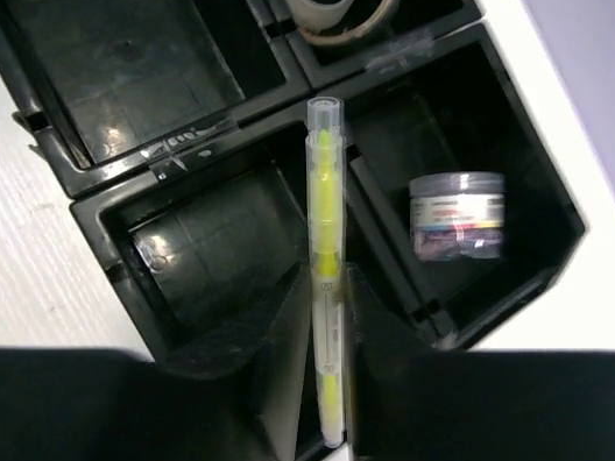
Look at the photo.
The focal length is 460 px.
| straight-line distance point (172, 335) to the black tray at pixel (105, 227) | 6.2 cm |
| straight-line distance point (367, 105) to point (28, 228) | 20.7 cm |
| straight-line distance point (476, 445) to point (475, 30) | 27.3 cm |
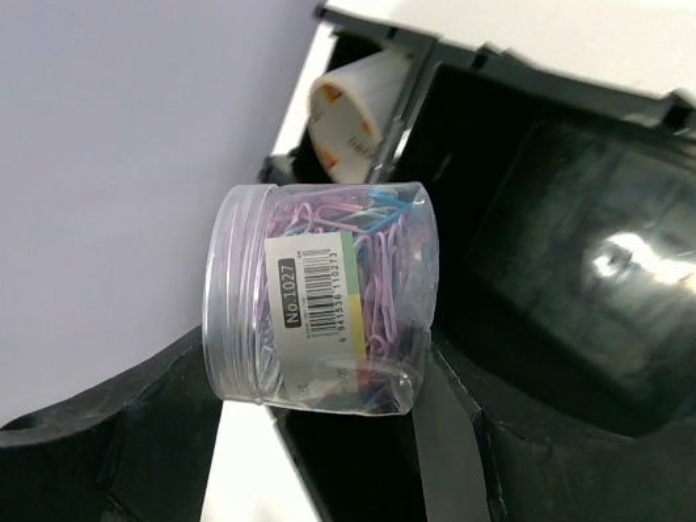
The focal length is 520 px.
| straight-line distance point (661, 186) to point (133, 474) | 23.5 cm |
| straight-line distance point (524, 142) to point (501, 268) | 7.1 cm |
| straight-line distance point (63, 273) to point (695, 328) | 59.9 cm |
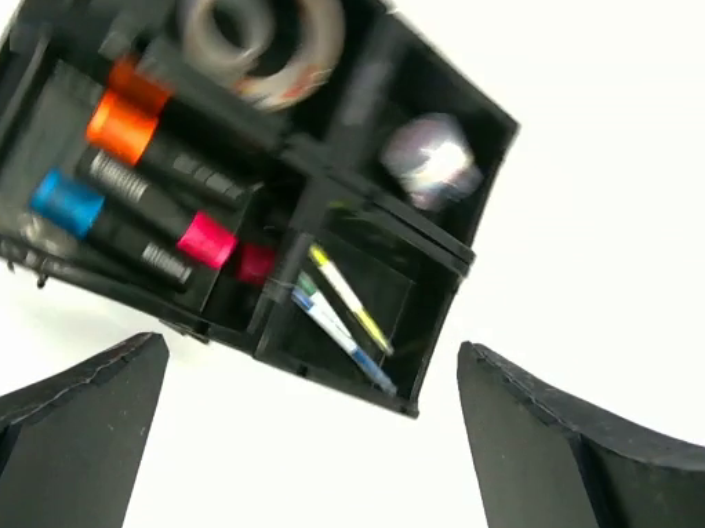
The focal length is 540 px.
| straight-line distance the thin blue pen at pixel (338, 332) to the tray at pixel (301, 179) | 13.3 cm |
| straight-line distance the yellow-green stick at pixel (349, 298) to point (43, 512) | 34.7 cm |
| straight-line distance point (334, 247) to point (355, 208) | 8.8 cm |
